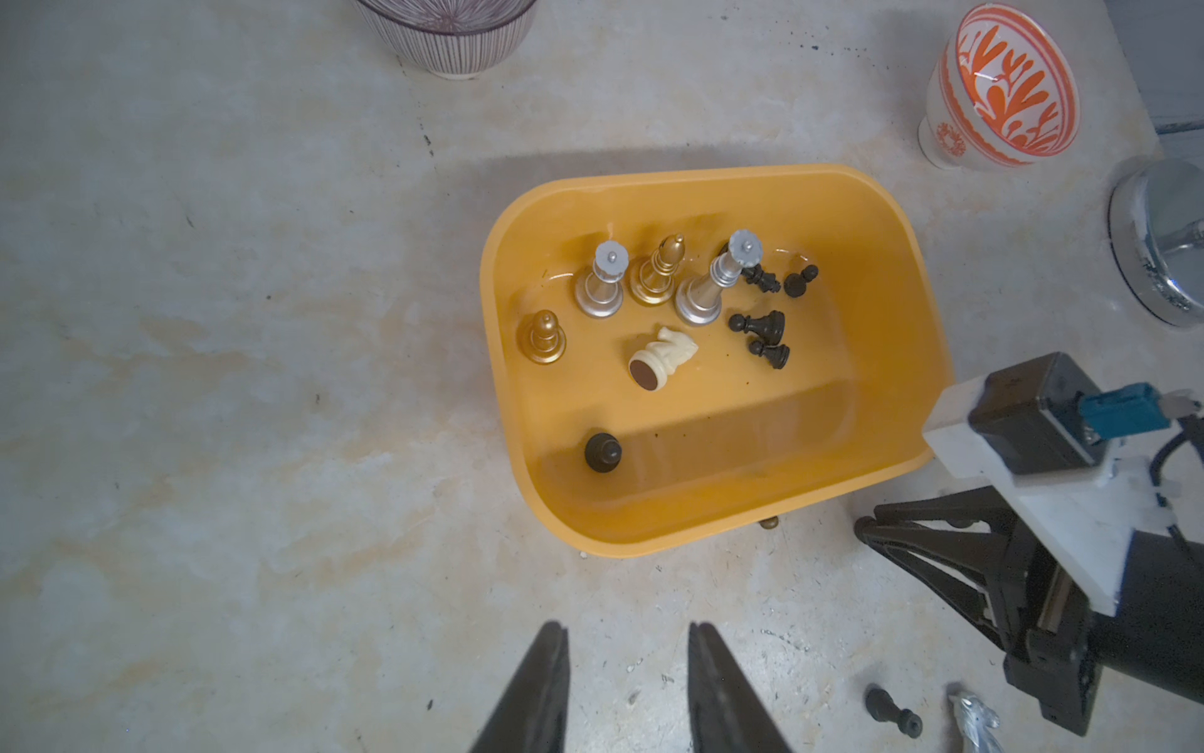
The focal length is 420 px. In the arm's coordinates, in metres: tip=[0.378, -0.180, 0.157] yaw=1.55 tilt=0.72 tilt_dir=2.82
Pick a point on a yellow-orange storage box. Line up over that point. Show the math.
Yellow-orange storage box: at (718, 176)
Spot straight below the gripper: (547, 548)
Gap right in the picture ≈ 0.075 m
Gap up in the picture ≈ 0.177 m
Picture right, in the arm's axes = (cos(yaw), sin(yaw)) = (cos(1.55), sin(1.55)) = (0.021, 1.000)
Picture up, in the arm's axes = (-sin(yaw), cos(yaw)) = (-1.000, 0.021)
Move = gap right × picture right + gap up × picture up = 0.075 × (0.021, 1.000) + 0.177 × (-1.000, 0.021) = (-0.175, 0.079) m
New position = tip + move = (0.378, -0.180) + (-0.175, 0.079) = (0.203, -0.101) m
Distance to move = √((-0.175)² + 0.079²) = 0.192 m
Lined up to begin with (within 0.02 m)? 0.192 ≥ 0.02, so no
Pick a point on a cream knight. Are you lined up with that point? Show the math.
Cream knight: at (664, 354)
Spot straight below the gripper: (547, 548)
Gap right in the picture ≈ 0.062 m
Gap up in the picture ≈ 0.101 m
Picture right, in the arm's axes = (cos(yaw), sin(yaw)) = (cos(1.55), sin(1.55)) = (0.021, 1.000)
Picture up, in the arm's axes = (-sin(yaw), cos(yaw)) = (-1.000, 0.021)
Move = gap right × picture right + gap up × picture up = 0.062 × (0.021, 1.000) + 0.101 × (-1.000, 0.021) = (-0.100, 0.064) m
New position = tip + move = (0.378, -0.180) + (-0.100, 0.064) = (0.278, -0.116) m
Distance to move = √((-0.100)² + 0.064²) = 0.119 m
Lined up (within 0.02 m)? 0.119 ≥ 0.02, so no
